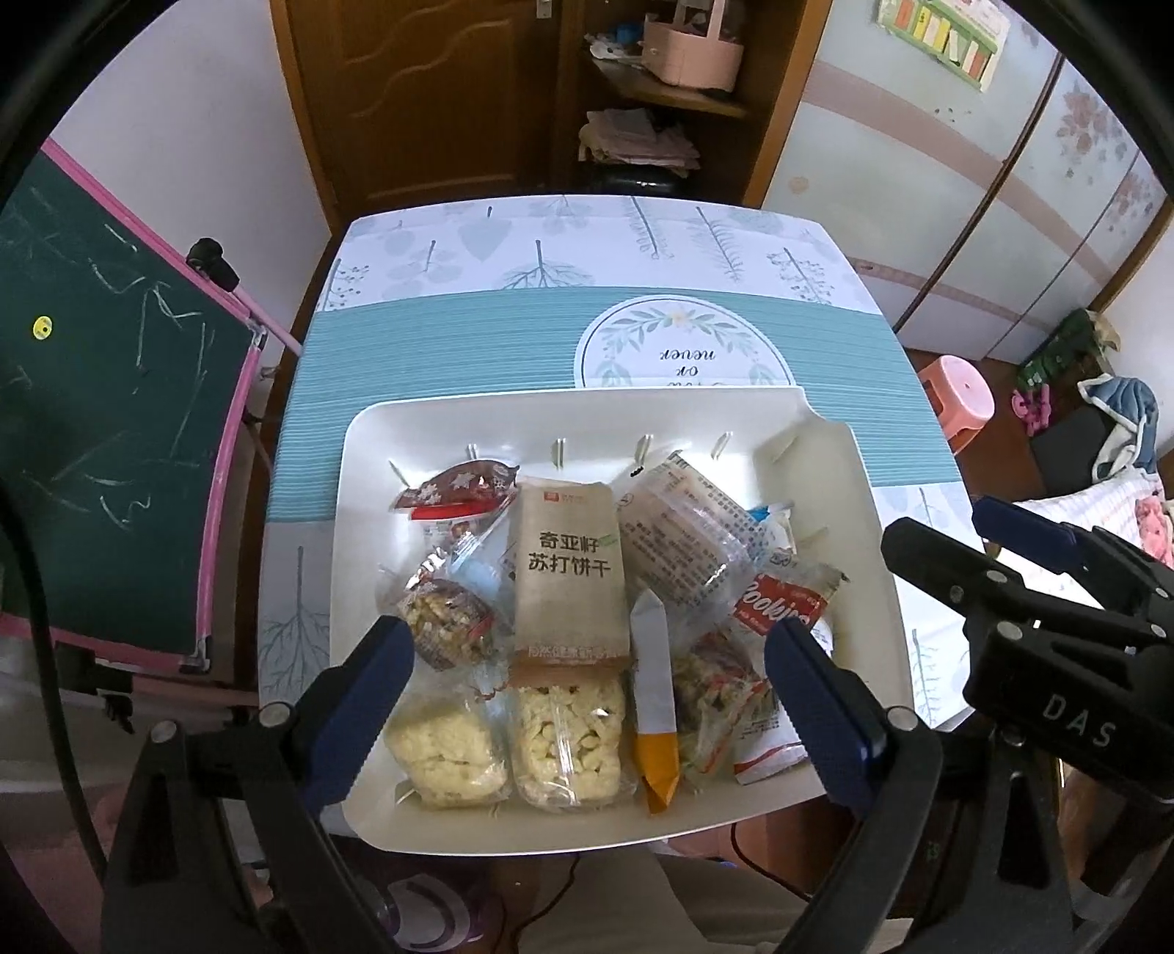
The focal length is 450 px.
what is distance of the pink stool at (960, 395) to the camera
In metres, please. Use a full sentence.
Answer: The pink stool at (960, 395) lies at roughly 0.894 m from the camera.
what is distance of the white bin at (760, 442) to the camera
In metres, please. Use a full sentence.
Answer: The white bin at (760, 442) lies at roughly 0.310 m from the camera.
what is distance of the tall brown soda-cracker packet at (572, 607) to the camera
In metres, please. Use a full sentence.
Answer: The tall brown soda-cracker packet at (572, 607) lies at roughly 0.221 m from the camera.
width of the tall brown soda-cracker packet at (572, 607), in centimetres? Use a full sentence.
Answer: A grasp on the tall brown soda-cracker packet at (572, 607) requires a jaw opening of about 5.7 cm.
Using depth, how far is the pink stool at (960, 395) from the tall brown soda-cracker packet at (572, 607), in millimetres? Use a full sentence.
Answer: The 3D distance between the pink stool at (960, 395) and the tall brown soda-cracker packet at (572, 607) comes to 1281 mm.
